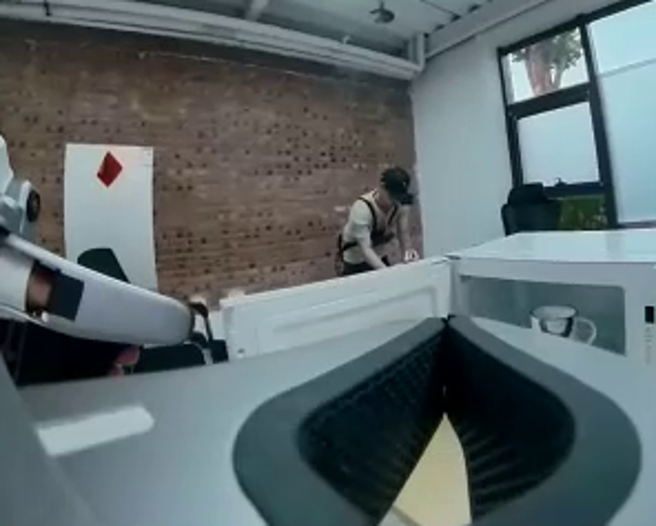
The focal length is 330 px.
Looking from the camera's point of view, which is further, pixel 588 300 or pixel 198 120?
pixel 198 120

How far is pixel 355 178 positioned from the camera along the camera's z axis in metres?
3.14

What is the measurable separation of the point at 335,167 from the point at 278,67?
1.04m

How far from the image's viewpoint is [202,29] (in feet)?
7.47

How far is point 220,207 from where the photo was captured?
2782 mm

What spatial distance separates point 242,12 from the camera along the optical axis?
2438mm

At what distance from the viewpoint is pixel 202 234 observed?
2.77m

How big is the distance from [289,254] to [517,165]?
2123 mm

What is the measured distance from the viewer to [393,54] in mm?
2989

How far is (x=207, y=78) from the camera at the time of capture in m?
2.55

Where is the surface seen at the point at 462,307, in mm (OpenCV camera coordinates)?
(224, 85, 562)

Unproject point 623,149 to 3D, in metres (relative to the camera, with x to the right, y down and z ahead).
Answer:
(2.040, -0.698, 1.637)

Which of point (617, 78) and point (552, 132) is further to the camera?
point (552, 132)

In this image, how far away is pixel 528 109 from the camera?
2.24 meters

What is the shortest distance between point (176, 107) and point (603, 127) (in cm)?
332.3

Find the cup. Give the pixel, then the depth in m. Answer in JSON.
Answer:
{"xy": [561, 322], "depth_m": 0.441}

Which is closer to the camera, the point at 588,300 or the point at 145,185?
the point at 588,300

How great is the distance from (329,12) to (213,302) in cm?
259.9
